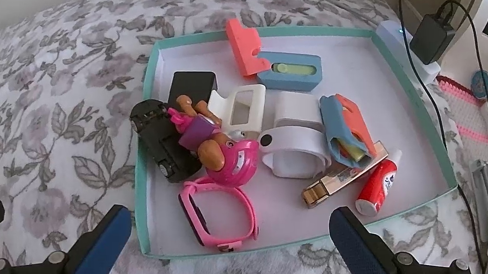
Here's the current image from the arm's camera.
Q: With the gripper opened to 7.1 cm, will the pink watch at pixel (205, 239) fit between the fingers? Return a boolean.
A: True
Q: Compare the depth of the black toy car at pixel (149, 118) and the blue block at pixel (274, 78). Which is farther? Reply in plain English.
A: The blue block sits farther back.
